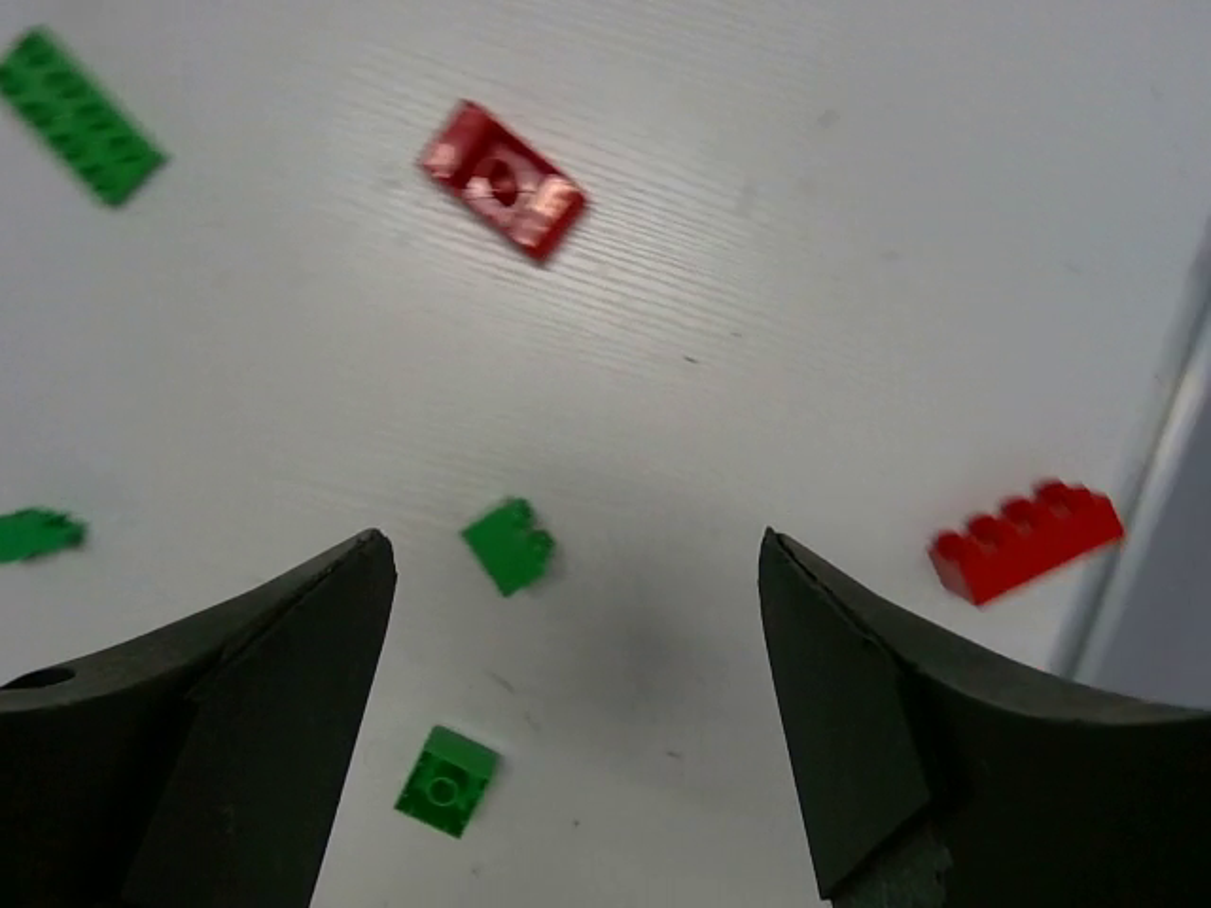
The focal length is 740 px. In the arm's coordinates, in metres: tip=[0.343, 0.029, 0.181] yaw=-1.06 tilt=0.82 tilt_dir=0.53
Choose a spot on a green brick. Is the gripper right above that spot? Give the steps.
Green brick: at (52, 93)
Going straight down, the gripper lands at: (598, 479)
Offset right in the picture ≈ -0.213 m
Offset up in the picture ≈ 0.150 m
Picture right, in the arm's axes = (cos(yaw), sin(yaw)) = (cos(-1.06), sin(-1.06)) = (0.489, -0.872)
Picture up, in the arm's axes = (-sin(yaw), cos(yaw)) = (0.872, 0.489)
Move = offset right × picture right + offset up × picture up = -0.213 × (0.489, -0.872) + 0.150 × (0.872, 0.489) = (0.027, 0.259) m
New position = tip + move = (0.343, 0.029) + (0.027, 0.259) = (0.370, 0.288) m
Length of the move = √(0.027² + 0.259²) = 0.260 m
Lined up (within 0.02 m)? 0.260 ≥ 0.02, so no
